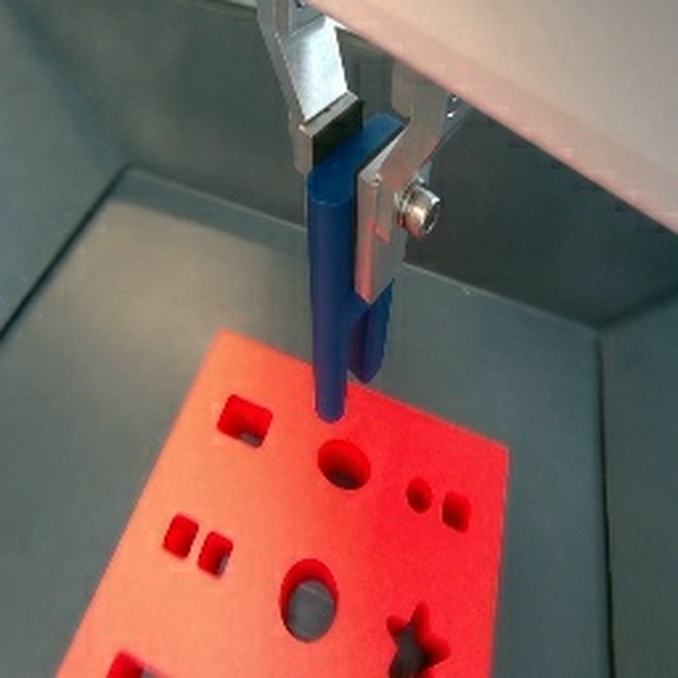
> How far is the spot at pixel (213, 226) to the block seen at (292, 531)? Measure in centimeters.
28.1 cm
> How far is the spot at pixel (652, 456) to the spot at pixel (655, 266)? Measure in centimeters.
12.7 cm
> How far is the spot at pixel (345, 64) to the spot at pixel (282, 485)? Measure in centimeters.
27.2 cm
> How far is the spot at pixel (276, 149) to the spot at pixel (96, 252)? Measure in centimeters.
20.6 cm
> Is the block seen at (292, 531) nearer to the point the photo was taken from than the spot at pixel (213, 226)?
yes
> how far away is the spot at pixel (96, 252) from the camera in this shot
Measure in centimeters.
43.0 cm
